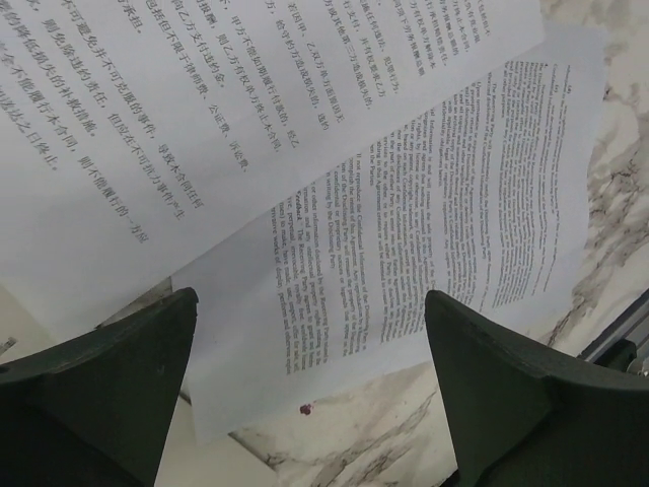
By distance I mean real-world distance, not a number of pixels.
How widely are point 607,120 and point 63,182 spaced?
0.347m

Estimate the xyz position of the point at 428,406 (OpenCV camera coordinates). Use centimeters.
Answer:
(6.9, 10.8, 27.1)

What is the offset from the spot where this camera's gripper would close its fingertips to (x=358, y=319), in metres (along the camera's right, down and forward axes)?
(0.024, 0.021, 0.076)

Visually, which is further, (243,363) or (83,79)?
(243,363)

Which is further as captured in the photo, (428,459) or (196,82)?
(428,459)

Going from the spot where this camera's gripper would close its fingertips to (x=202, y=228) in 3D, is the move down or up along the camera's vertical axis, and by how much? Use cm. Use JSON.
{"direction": "up", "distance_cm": 2.7}

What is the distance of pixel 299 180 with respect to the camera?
0.191m

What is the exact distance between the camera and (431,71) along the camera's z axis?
0.212m

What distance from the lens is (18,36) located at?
133 mm

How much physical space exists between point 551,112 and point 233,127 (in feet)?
0.699

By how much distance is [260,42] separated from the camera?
0.169 meters

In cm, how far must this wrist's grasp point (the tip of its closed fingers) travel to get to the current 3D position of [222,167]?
7.1

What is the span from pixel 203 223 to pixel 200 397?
0.083 metres

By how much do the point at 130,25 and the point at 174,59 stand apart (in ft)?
0.060

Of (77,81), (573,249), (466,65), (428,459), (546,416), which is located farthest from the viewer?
(573,249)

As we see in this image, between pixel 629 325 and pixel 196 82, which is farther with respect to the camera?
pixel 629 325

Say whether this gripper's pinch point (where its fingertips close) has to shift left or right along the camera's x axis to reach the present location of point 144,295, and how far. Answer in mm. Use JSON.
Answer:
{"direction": "left", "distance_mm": 71}

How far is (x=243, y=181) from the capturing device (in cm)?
17.9

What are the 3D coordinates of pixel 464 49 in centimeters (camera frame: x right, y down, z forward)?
(7.6, -11.1, 21.9)

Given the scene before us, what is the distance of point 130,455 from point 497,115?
0.811 ft

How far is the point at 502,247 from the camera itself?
26.8cm

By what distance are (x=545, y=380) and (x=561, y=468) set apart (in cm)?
1.5

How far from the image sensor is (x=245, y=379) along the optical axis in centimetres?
19.9

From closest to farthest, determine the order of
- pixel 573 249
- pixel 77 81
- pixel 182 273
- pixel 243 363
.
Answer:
pixel 77 81, pixel 182 273, pixel 243 363, pixel 573 249

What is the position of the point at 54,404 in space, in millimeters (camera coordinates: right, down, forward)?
(-50, 29, 72)

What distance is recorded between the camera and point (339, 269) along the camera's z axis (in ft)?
0.697

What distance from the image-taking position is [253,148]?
0.177 m
